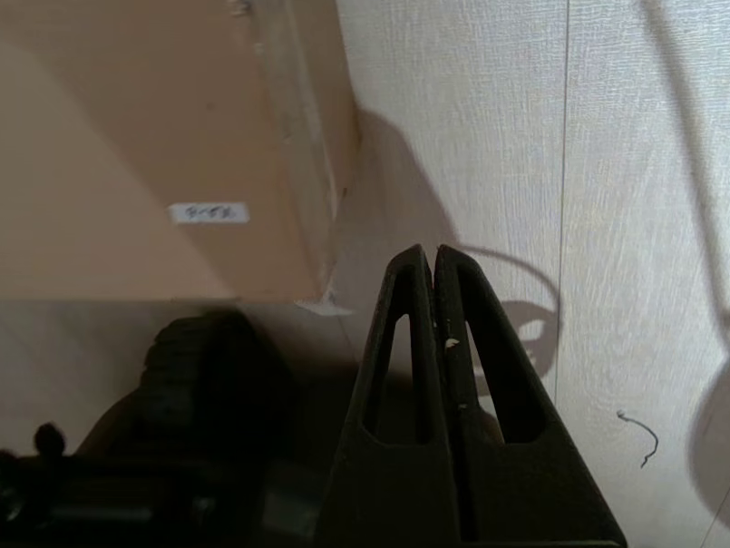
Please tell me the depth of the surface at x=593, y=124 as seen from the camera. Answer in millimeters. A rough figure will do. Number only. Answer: 369
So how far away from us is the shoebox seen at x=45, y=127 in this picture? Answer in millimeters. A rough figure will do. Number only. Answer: 269
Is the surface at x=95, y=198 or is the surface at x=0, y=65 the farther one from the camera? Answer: surface at x=95, y=198
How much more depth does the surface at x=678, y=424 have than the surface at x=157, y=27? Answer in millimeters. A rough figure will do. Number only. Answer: 321
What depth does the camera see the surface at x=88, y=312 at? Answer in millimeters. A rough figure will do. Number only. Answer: 614
